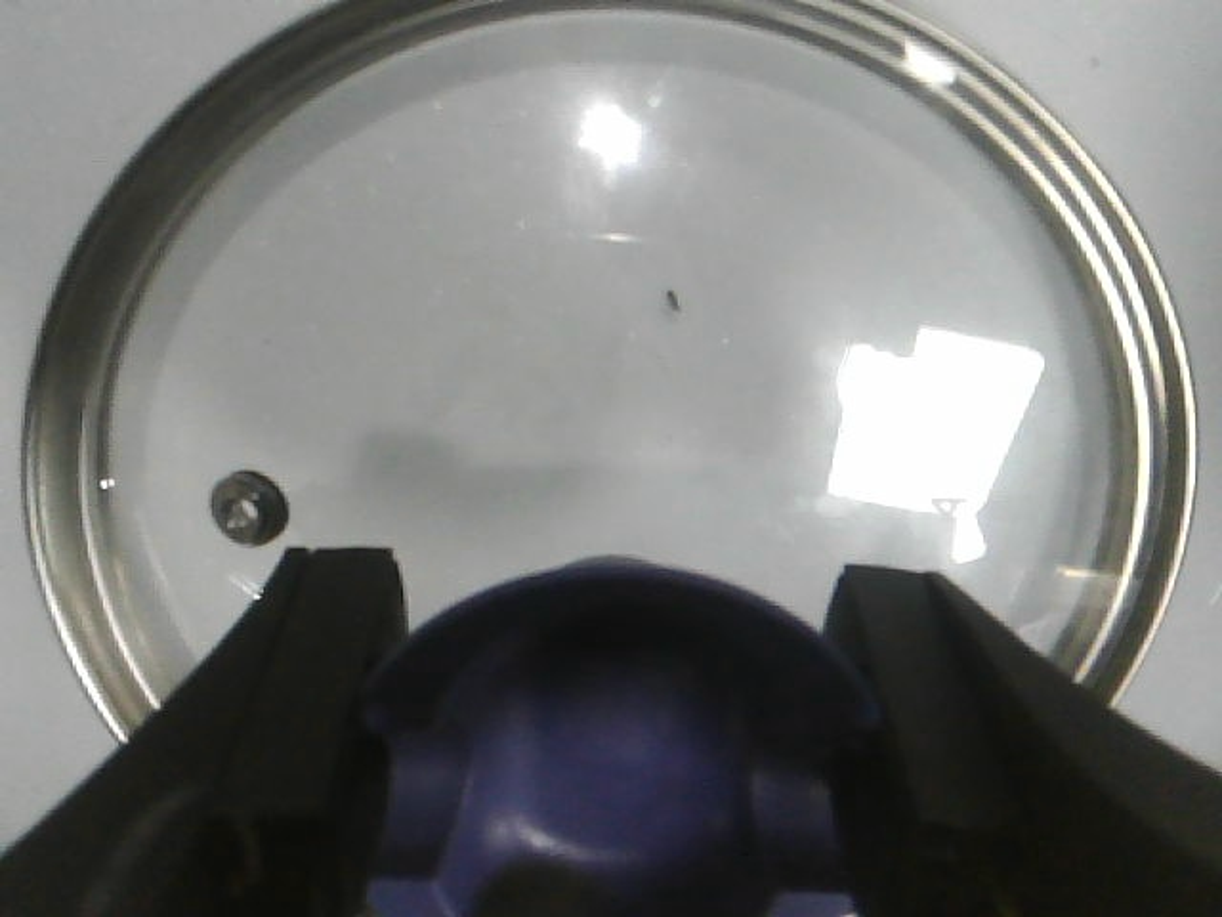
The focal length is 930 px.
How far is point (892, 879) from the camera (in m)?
0.08
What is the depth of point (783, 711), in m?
0.09
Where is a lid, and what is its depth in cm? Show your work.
Location: (531, 333)
Edge pixels: (35, 376), (1174, 328)
Size in pixels = sqrt((1174 - 35)^2 + (376 - 328)^2) = 1140 px
Actual size ≈ 16.9 cm
Depth = focal length * actual size / size in pixels = 930 * 16.9 / 1140 = 13.8 cm
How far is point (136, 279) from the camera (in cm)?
13.9
